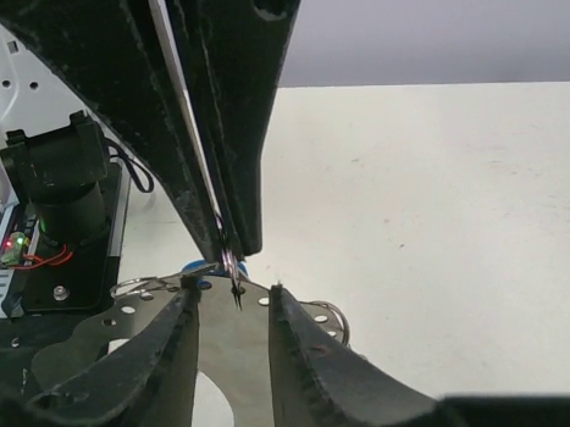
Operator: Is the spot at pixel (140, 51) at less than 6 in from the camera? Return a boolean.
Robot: true
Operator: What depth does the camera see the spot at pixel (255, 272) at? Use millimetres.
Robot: approximately 488 mm
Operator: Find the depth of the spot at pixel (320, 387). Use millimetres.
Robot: approximately 79 mm
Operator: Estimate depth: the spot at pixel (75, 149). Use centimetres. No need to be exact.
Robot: approximately 42 cm
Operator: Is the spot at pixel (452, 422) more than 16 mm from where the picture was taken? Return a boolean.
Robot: true
